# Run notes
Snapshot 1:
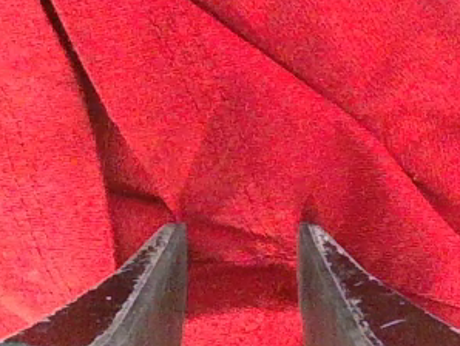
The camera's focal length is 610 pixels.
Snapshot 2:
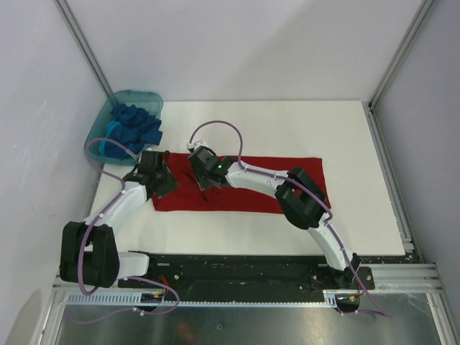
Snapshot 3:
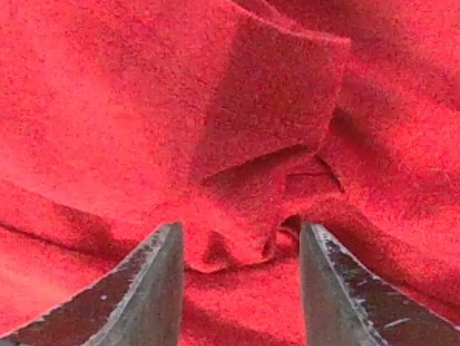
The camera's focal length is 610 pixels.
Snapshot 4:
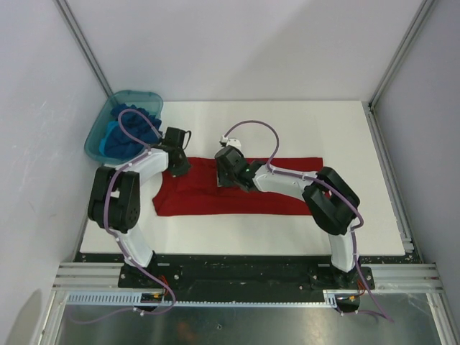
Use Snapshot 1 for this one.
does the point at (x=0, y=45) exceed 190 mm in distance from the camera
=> nope
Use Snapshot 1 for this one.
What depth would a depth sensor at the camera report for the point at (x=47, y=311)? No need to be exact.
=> 162 mm
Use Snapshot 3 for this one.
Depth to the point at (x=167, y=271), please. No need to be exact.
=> 121 mm
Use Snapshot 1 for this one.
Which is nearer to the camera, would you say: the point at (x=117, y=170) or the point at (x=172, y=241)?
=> the point at (x=172, y=241)
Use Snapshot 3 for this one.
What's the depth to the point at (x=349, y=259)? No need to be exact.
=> 118 mm
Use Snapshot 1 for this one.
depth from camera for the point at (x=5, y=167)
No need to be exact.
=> 148 mm
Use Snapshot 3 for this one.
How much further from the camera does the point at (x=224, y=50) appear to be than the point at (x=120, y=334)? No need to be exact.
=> 73 mm
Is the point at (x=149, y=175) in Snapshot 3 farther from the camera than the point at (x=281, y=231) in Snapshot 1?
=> yep
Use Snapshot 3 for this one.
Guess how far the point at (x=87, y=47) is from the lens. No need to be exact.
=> 182 mm
